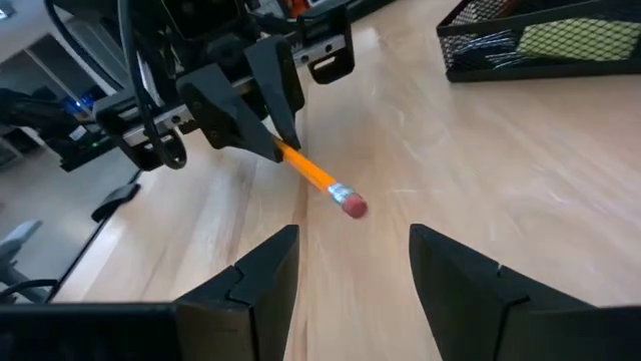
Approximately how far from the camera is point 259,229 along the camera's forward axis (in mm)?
203

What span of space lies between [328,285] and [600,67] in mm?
175

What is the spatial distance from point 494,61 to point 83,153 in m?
0.669

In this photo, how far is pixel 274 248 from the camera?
3.31 inches

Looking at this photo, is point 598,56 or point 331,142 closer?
point 598,56

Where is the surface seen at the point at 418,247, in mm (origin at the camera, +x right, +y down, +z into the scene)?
(29, 19, 97)

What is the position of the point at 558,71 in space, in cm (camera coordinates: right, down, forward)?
(13.1, -6.1, 17.7)

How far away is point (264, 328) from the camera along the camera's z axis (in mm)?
66

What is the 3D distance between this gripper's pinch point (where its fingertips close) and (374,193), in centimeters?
7.3

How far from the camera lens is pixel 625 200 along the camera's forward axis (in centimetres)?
11.5

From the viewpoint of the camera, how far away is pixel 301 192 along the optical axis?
0.212m

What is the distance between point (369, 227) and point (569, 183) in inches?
3.39

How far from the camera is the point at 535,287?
63 millimetres

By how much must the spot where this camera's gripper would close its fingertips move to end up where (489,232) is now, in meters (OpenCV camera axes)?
(0.057, 0.002, 0.021)

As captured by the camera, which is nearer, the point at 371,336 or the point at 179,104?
the point at 371,336

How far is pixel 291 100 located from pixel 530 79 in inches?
5.87

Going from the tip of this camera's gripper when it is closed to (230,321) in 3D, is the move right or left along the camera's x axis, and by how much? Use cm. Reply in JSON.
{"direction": "left", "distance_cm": 2.4}

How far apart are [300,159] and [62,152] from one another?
630 mm

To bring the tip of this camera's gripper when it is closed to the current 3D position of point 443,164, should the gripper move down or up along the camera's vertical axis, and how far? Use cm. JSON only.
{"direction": "up", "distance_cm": 2.8}

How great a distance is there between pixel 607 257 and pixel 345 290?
9.4 centimetres

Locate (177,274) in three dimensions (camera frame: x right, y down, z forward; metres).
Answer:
(-0.092, 0.059, 0.207)

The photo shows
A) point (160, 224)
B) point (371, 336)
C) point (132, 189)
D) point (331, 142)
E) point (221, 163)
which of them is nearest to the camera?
point (371, 336)

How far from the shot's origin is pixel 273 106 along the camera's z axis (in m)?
0.195

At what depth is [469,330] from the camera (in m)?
0.070

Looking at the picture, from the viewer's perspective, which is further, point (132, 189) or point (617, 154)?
point (132, 189)

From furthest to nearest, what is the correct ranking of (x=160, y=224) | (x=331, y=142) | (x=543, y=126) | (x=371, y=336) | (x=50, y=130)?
(x=50, y=130)
(x=160, y=224)
(x=331, y=142)
(x=543, y=126)
(x=371, y=336)

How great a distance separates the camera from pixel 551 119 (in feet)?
0.521
